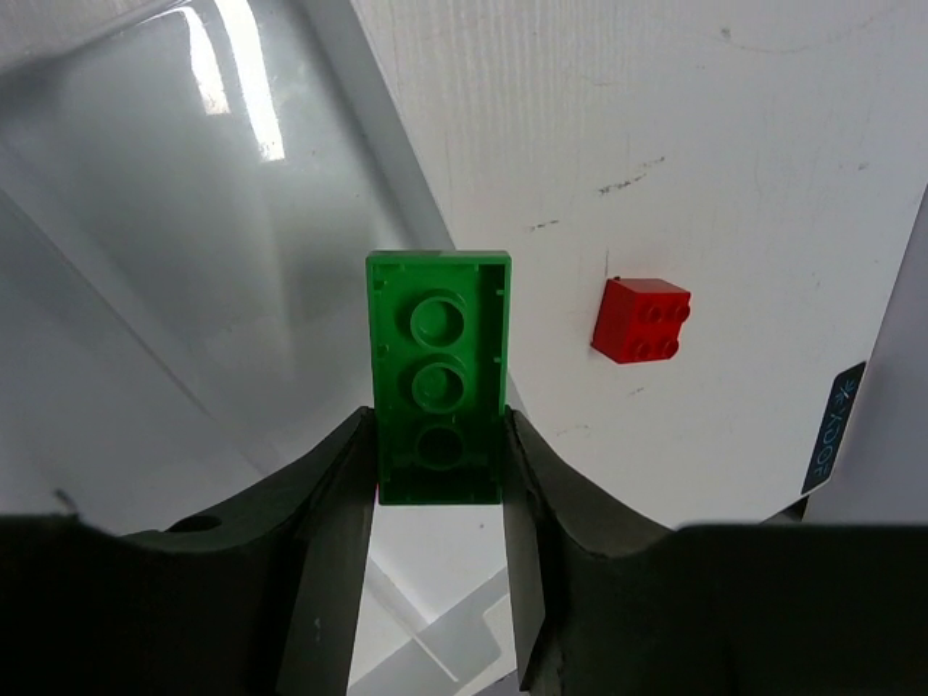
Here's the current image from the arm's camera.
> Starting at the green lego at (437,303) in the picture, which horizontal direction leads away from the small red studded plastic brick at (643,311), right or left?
Left
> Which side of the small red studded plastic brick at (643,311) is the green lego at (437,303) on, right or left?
Left
